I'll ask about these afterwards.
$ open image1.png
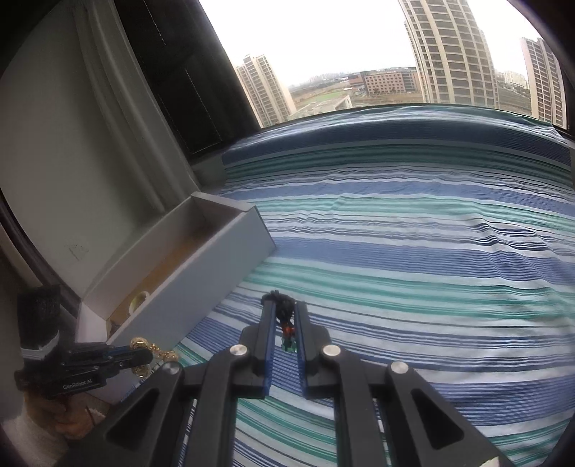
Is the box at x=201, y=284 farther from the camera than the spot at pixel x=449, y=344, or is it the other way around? the box at x=201, y=284
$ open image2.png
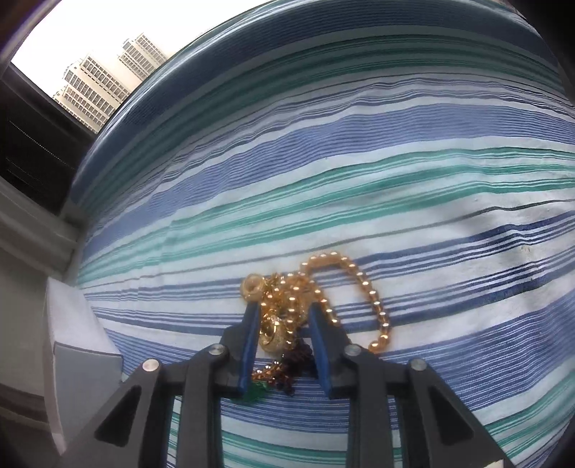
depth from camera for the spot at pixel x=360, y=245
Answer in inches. ~5.0 inches
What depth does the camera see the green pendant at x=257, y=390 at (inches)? ~4.6 inches
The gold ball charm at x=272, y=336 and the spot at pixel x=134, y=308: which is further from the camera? the spot at pixel x=134, y=308
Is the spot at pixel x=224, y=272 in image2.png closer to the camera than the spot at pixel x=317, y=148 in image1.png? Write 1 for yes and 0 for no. 1
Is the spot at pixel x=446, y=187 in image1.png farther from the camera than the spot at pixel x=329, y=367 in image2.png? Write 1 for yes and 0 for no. 1
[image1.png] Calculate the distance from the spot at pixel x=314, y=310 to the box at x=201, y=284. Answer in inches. ~7.2 inches
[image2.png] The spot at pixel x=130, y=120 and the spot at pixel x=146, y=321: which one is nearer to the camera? the spot at pixel x=146, y=321
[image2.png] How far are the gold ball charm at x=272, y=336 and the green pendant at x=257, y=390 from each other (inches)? ~1.6 inches
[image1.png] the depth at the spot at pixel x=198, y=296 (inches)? ~13.4 inches
